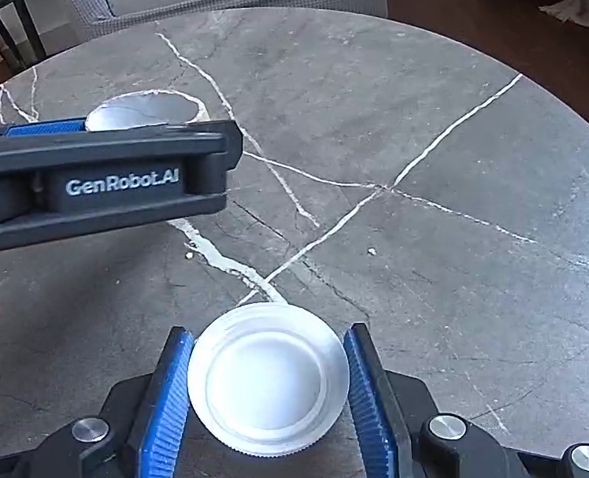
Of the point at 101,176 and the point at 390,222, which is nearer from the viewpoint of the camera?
the point at 101,176

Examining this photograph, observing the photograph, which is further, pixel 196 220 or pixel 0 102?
pixel 0 102

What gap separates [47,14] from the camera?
144.4cm

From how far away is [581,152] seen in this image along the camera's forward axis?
0.531 feet

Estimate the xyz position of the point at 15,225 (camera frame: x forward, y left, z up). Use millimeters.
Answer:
(81, 53, 2)

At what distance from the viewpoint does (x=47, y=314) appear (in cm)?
16.5

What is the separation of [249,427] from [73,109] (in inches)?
8.52

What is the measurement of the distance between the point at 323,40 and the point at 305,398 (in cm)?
19.1

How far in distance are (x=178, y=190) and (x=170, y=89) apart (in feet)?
0.49

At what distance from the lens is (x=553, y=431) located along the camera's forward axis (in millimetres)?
107

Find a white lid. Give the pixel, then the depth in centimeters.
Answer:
(269, 382), 12.0 centimeters

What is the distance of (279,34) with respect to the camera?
255 millimetres

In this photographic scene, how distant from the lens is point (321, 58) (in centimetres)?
23.0

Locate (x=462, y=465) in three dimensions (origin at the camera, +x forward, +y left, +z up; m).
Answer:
(0.068, -0.027, -0.036)

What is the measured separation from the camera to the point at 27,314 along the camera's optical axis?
0.17 m

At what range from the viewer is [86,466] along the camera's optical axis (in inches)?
2.64

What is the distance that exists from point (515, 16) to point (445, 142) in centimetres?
123.8

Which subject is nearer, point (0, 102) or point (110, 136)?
point (110, 136)
